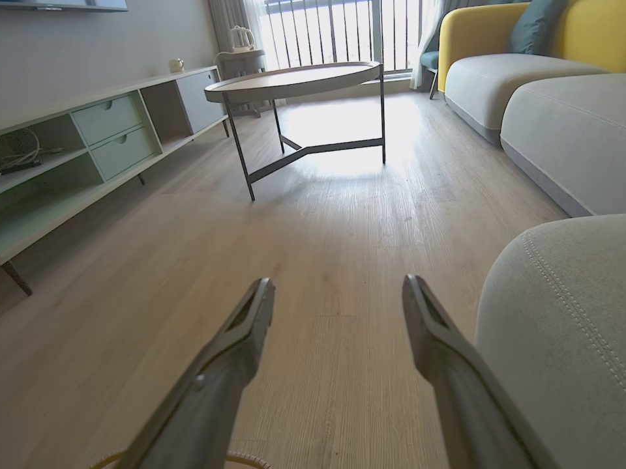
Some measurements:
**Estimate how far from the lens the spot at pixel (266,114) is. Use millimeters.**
3095

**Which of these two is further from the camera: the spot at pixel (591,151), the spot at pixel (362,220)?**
spot at pixel (362,220)

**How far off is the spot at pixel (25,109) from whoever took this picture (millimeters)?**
1462

